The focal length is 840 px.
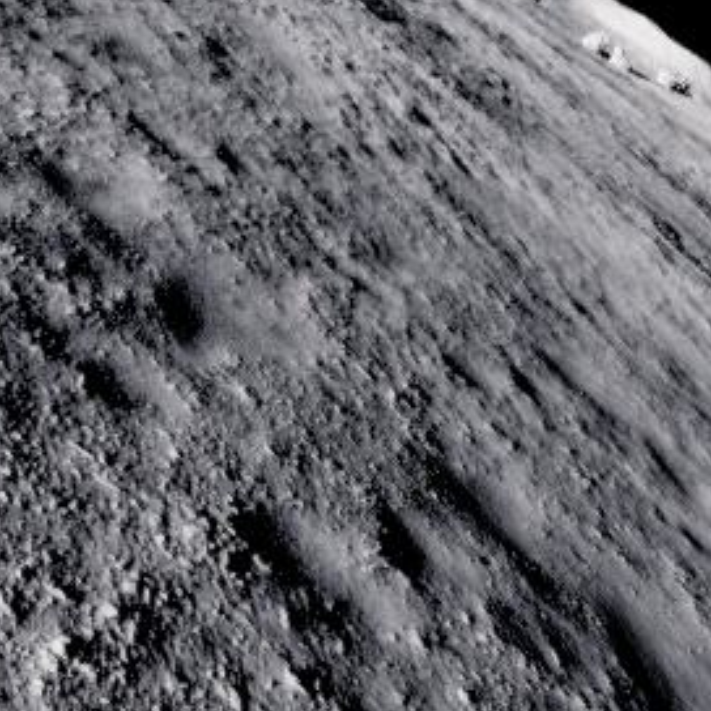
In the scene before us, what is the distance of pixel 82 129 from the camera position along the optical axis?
315 inches

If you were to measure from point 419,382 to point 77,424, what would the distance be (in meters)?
3.65

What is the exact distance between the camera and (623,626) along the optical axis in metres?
5.88

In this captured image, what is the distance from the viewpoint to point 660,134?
52.4 meters

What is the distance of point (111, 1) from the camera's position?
12173mm

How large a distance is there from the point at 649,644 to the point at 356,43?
17.8 meters

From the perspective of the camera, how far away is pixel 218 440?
5.00m

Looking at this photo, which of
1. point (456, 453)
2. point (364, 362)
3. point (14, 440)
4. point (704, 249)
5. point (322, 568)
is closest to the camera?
point (14, 440)

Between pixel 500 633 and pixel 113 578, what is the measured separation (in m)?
2.42

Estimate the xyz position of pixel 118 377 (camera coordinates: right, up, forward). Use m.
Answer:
(-1.39, -0.14, 4.99)

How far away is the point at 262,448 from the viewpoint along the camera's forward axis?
5.19m

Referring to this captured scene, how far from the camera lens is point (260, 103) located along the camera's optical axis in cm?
1210

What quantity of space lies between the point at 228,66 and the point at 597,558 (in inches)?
369

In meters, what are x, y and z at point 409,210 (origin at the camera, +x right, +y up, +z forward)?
(0.77, 2.01, 11.82)

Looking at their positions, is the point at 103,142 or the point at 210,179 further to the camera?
the point at 210,179

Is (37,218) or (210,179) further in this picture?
(210,179)

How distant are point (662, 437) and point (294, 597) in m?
6.97

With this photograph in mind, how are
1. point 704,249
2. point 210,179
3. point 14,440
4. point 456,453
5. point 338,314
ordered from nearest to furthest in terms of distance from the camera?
point 14,440 → point 456,453 → point 338,314 → point 210,179 → point 704,249

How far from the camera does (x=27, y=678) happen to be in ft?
9.96

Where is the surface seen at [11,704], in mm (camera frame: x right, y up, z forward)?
(-1206, -1232, 2918)

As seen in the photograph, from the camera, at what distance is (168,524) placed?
414 cm

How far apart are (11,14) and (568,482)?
780cm

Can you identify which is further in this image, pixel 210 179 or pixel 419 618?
pixel 210 179
